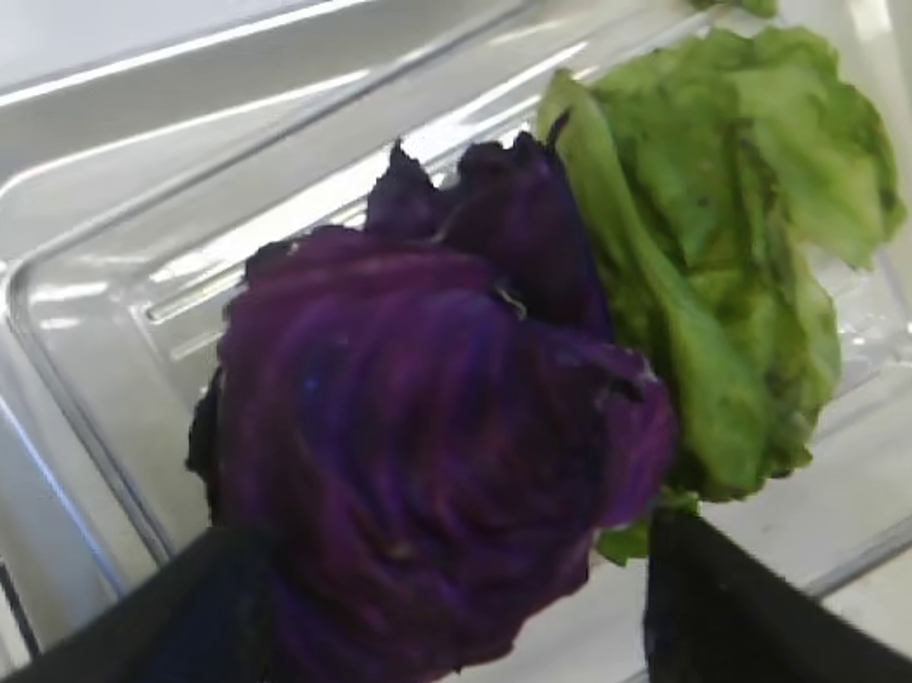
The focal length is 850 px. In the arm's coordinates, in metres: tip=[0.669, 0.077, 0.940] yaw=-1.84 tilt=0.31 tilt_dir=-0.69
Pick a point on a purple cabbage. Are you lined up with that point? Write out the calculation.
Purple cabbage: pixel (420, 470)
Where the gripper would land: (424, 492)
Offset right in the image ≈ -0.001 m
Offset up in the image ≈ 0.004 m
Image right, in the arm's axes = (cos(yaw), sin(yaw)) = (cos(-1.84), sin(-1.84)) = (-0.266, -0.964)
Image up, in the arm's axes = (-sin(yaw), cos(yaw)) = (0.964, -0.266)
Move = offset right × image right + offset up × image up = -0.001 × (-0.266, -0.964) + 0.004 × (0.964, -0.266) = (0.004, 0.000) m
New position = tip + move = (0.669, 0.077) + (0.004, 0.000) = (0.673, 0.077) m
Length of the move = √(0.004² + 0.000²) = 0.004 m
Lined up (within 0.02 m)? 0.004 < 0.02, so yes
